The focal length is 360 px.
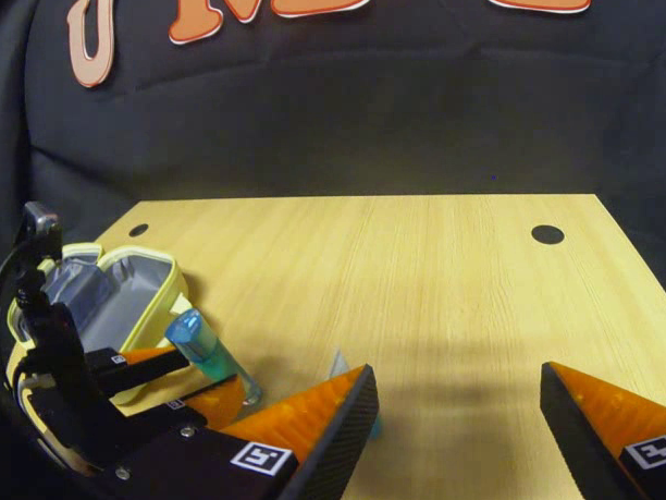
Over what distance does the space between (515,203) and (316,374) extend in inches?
17.54

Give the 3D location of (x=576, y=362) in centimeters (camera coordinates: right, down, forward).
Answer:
(23.1, 13.9, 27.4)

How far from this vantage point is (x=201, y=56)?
0.494m

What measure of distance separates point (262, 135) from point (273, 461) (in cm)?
60.6

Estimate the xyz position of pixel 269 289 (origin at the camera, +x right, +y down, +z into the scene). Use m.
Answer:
(-0.092, 0.062, 0.488)

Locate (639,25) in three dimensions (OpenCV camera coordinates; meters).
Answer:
(0.419, -0.384, 0.261)

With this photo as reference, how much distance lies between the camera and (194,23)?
0.442 meters

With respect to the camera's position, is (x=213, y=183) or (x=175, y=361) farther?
(x=213, y=183)

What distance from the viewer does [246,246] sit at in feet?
1.942

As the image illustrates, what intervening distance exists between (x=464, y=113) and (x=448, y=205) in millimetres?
180

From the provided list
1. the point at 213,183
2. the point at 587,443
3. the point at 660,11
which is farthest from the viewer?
the point at 213,183

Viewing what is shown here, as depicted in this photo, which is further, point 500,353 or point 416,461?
point 500,353

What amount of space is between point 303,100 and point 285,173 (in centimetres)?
17.4

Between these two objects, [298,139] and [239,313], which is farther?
[298,139]

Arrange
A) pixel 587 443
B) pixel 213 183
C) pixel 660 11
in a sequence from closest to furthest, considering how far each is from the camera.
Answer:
1. pixel 587 443
2. pixel 660 11
3. pixel 213 183

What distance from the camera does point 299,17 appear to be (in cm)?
41.2

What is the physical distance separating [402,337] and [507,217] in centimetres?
29.6

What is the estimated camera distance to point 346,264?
49.7 centimetres

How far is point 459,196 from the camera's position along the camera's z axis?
586mm

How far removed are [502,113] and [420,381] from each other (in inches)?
17.65

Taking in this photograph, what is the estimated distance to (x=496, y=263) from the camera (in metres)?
0.427

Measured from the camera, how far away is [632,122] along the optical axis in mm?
383

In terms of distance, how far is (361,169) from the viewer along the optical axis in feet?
2.000
